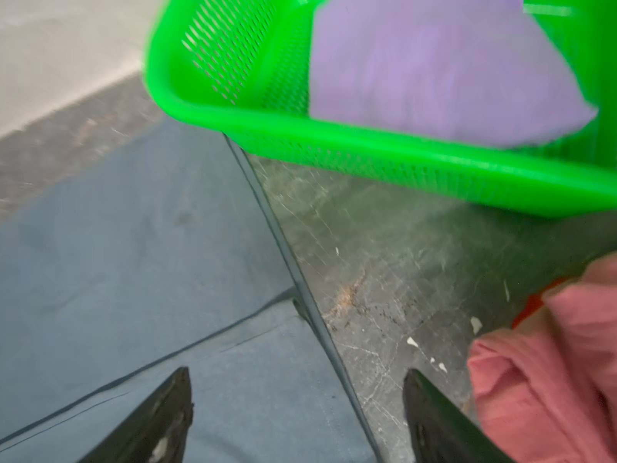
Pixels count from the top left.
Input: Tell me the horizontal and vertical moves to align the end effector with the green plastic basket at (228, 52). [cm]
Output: That's 6.3cm left and 11.8cm up.
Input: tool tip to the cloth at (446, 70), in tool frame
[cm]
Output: The move is 11.9cm right, 10.2cm up and 17.4cm forward.
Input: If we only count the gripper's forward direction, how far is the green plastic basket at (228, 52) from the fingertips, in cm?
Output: Roughly 22.7cm.
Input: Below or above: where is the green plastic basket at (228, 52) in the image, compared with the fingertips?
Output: In the image, the green plastic basket at (228, 52) is above the fingertips.
